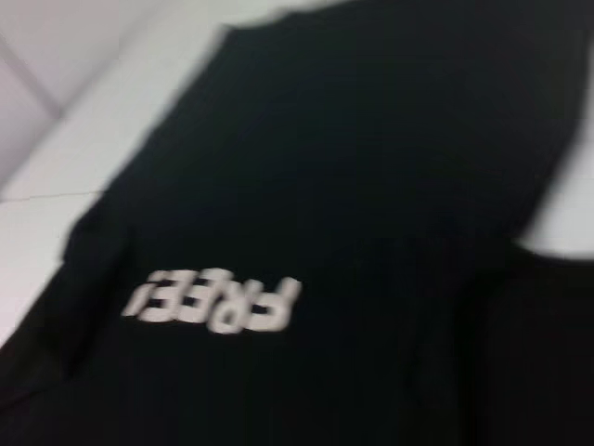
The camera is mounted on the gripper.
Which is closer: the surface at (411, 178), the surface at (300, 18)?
surface at (411, 178)
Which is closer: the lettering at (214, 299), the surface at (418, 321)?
surface at (418, 321)
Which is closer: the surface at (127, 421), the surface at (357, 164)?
surface at (127, 421)
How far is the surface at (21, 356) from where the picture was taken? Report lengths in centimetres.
54.3
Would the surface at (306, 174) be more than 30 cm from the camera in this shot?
yes
